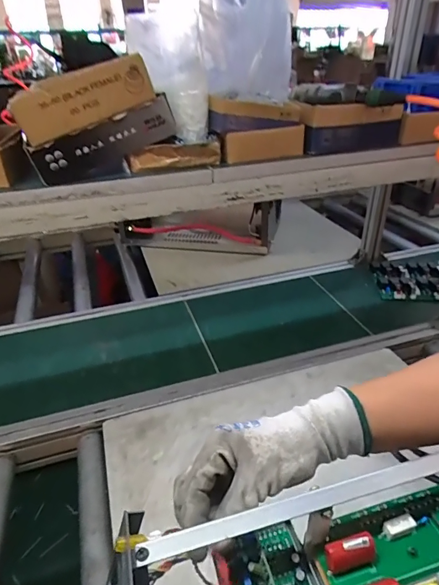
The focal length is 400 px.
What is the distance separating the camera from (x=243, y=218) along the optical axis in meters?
1.375

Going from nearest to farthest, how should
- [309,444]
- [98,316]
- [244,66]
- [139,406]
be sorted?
[309,444]
[244,66]
[139,406]
[98,316]

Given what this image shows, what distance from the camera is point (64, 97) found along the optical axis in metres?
0.511

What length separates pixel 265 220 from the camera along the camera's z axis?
119.7 cm

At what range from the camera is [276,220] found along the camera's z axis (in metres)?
1.378

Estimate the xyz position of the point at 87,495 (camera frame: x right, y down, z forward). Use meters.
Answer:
(-0.202, 0.312, 0.610)

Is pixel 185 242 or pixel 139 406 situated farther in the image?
pixel 185 242

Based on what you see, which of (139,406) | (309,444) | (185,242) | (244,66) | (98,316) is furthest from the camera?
(185,242)

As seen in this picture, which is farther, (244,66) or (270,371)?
(270,371)

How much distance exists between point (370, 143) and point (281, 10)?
0.306m

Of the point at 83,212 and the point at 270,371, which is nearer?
the point at 83,212

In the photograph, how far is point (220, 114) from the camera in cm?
60.3

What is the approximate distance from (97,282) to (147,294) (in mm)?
853

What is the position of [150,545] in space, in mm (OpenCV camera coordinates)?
(-42, 155, 241)

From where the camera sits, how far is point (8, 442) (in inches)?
27.86

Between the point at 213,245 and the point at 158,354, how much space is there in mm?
595

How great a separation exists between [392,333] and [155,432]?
566mm

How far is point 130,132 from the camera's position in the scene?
566mm

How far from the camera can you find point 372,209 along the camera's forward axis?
1098 mm

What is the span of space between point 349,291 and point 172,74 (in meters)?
0.681

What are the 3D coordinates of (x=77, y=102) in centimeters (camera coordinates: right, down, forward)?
(-17.8, -23.8, 51.9)

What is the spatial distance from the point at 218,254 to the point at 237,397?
665mm

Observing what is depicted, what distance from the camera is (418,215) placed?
1558 millimetres
